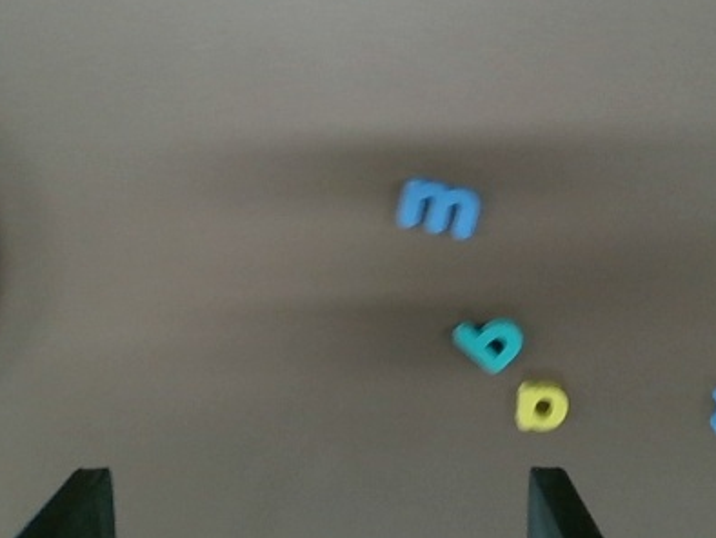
* **the spot at pixel (144, 257) distance to camera:** 36.1cm
* **the spot at pixel (97, 171) → the spot at pixel (658, 466) length:** 33.6cm
* **distance between the spot at pixel (155, 326) and the spot at pixel (144, 257):** 3.8cm
* **distance between the spot at pixel (69, 262) and the spot at pixel (673, 208):** 30.5cm
